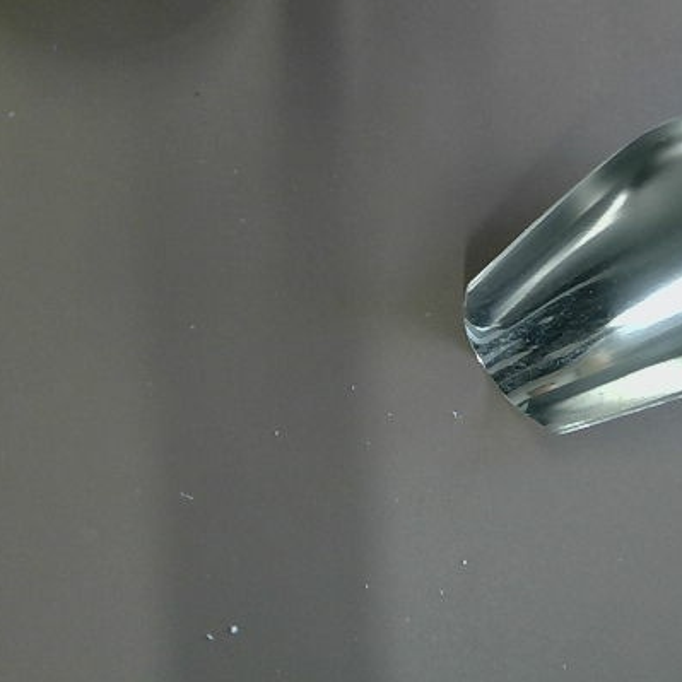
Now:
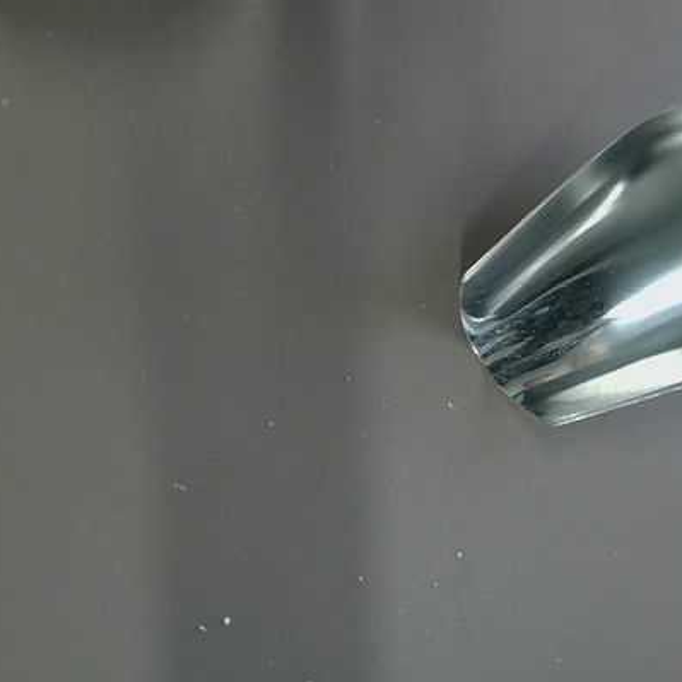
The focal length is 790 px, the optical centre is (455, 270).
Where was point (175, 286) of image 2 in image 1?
[180, 297]
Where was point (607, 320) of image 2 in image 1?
[610, 328]
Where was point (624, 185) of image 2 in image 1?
[627, 195]
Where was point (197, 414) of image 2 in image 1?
[203, 424]
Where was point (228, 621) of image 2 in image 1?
[235, 630]
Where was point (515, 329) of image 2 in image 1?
[519, 337]
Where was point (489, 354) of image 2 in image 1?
[494, 363]
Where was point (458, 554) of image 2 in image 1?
[464, 562]
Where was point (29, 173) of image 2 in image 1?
[35, 186]
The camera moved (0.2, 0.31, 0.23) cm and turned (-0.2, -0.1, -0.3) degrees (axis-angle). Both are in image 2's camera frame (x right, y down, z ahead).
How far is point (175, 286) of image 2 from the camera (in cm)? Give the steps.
Same point in image 1: (180, 297)
Lens distortion: small
With the camera's turn undone = (180, 297) rotated by (0.2, 0.1, 0.3) degrees = (181, 293)
Disparity in y = 293 - 286 = 7 px, too small to triangulate
Estimated depth ≈ 32.6 cm
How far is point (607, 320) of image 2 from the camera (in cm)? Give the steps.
Same point in image 1: (610, 328)
Lens distortion: small
With the camera's turn undone = (610, 328) rotated by (0.2, 0.1, 0.3) degrees = (611, 326)
Disparity in y = 326 - 320 = 6 px, too small to triangulate
Estimated depth ≈ 30.0 cm
